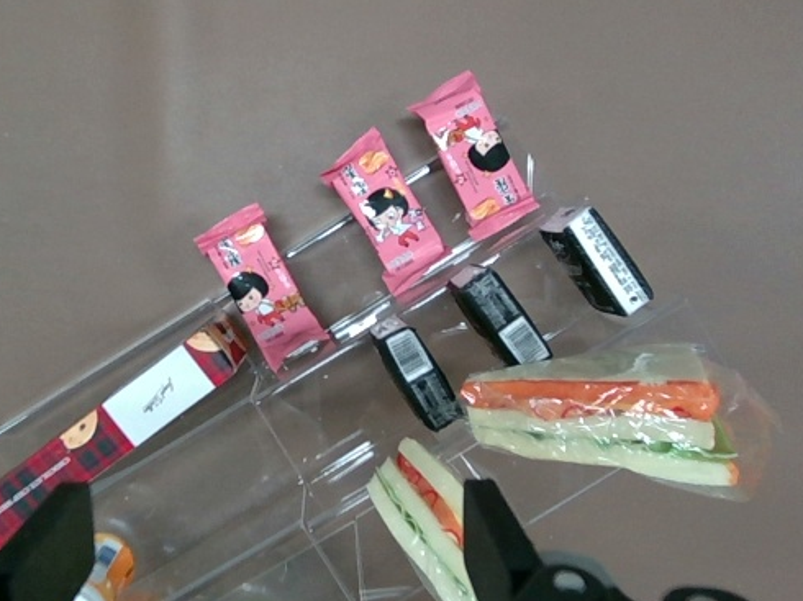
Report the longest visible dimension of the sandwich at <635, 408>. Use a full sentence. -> The longest side of the sandwich at <635, 408> is approximately 14.0 centimetres.
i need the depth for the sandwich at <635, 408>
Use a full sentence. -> From the look of it, the sandwich at <635, 408> is 32.7 centimetres from the camera.
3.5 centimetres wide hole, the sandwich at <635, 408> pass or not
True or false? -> false
